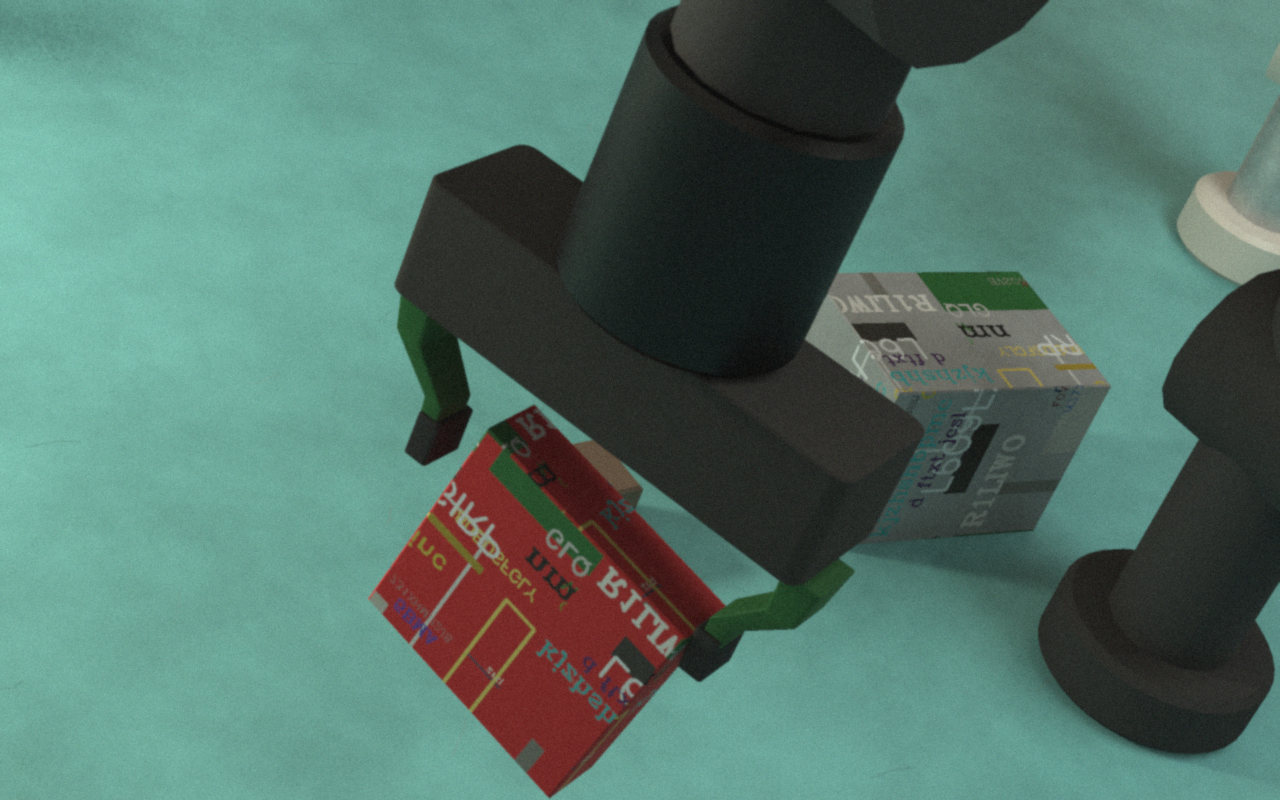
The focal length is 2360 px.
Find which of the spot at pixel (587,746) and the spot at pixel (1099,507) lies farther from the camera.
The spot at pixel (1099,507)
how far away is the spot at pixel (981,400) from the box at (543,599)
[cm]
42.7 centimetres
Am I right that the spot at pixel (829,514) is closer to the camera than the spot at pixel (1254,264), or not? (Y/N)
Y
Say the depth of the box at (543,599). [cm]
71.6 centimetres
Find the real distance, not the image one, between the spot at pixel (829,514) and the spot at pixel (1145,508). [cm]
63.3 centimetres
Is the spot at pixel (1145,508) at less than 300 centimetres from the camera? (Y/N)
Y
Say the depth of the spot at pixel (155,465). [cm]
102.4 centimetres
